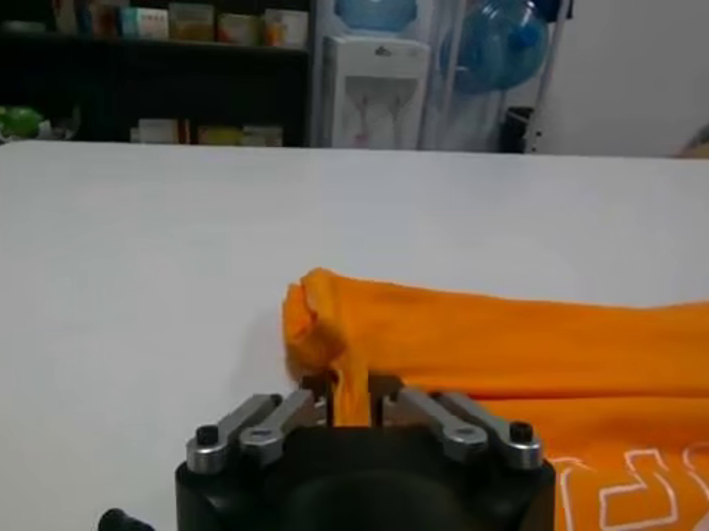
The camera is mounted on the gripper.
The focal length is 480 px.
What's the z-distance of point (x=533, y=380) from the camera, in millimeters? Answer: 263 mm
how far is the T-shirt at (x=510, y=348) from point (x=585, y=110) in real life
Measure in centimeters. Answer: 214.2 cm
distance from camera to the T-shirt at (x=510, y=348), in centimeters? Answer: 27.9 cm
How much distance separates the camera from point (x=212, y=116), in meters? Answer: 1.786 m
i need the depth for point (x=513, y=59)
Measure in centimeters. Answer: 148.5 cm
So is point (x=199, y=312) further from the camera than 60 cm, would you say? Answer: no
